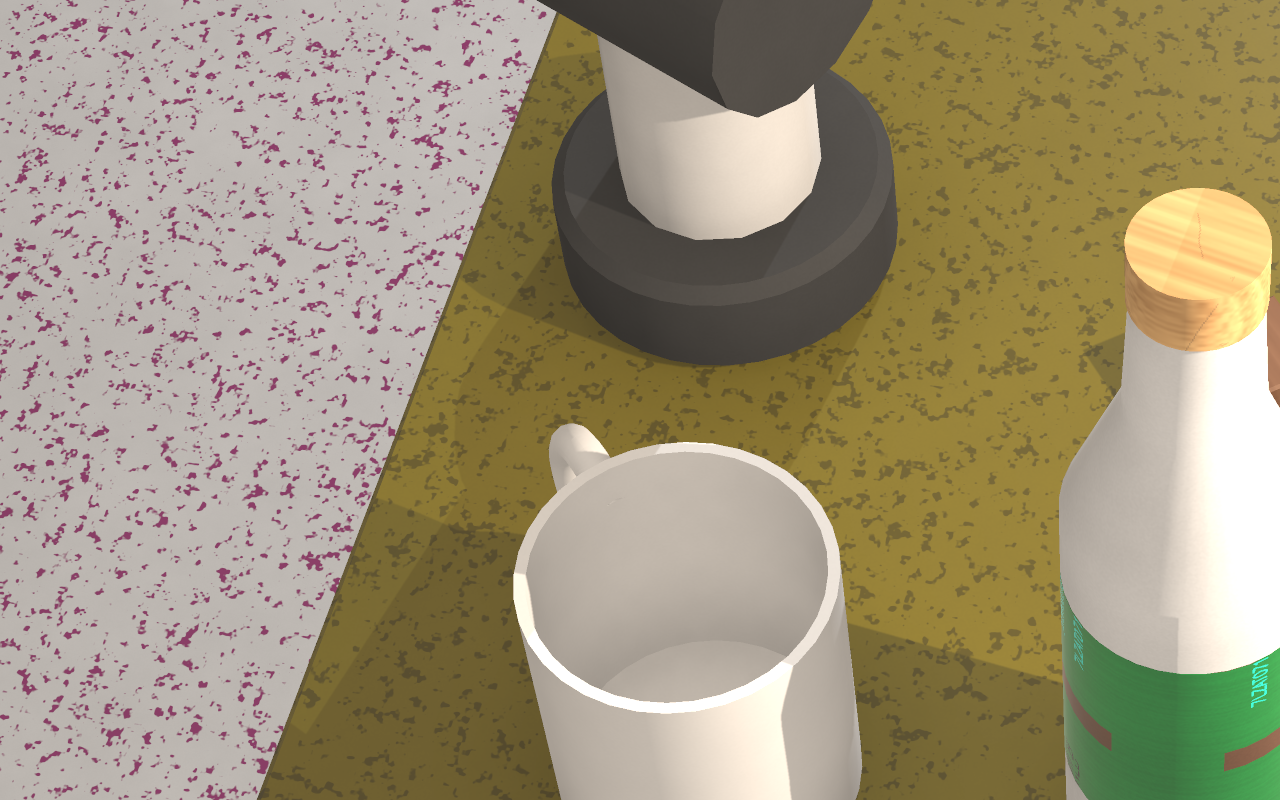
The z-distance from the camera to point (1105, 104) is 42.1 inches.
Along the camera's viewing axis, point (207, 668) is 77.3 inches out.
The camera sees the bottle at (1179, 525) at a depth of 30.7 inches.
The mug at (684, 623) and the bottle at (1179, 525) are 8.2 inches apart.
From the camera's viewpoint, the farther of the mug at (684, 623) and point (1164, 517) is the mug at (684, 623).
